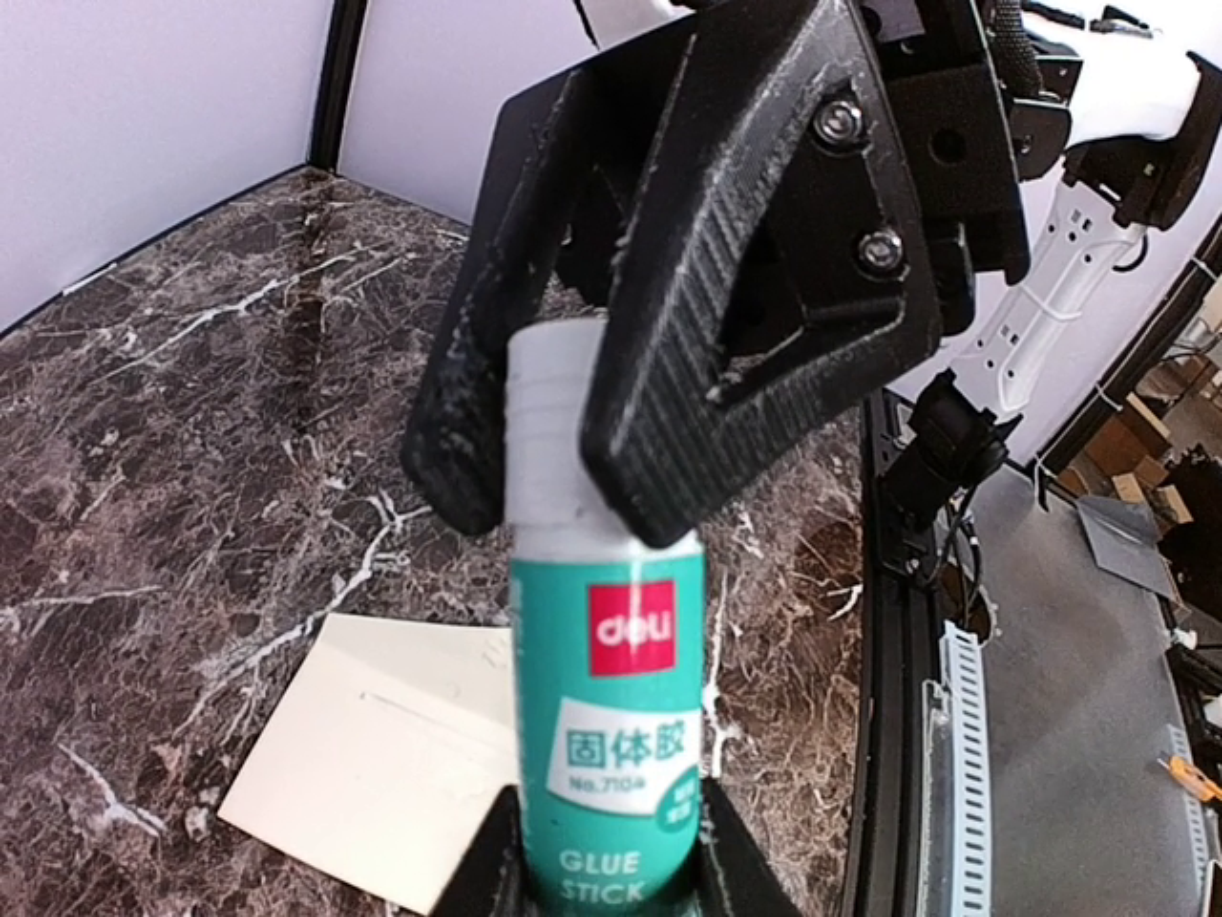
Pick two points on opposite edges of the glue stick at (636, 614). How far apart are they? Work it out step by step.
Actual size ~ 2.1 cm
Opposite edges: (515, 620), (704, 612)
Size in pixels = sqrt((704 - 515)**2 + (620 - 612)**2) = 189 px
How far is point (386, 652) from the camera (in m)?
0.33
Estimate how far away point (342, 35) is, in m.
0.63
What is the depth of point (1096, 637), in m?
0.54
